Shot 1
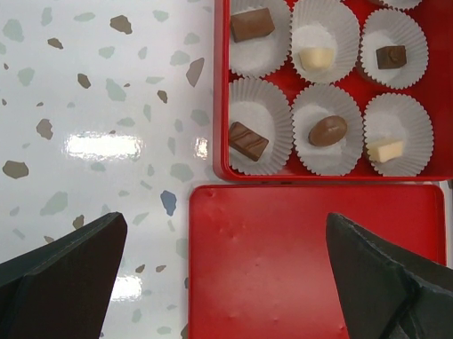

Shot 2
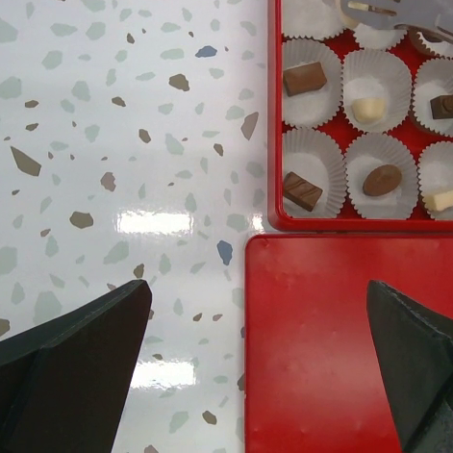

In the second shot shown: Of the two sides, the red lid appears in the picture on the right.
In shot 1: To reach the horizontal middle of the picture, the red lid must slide left.
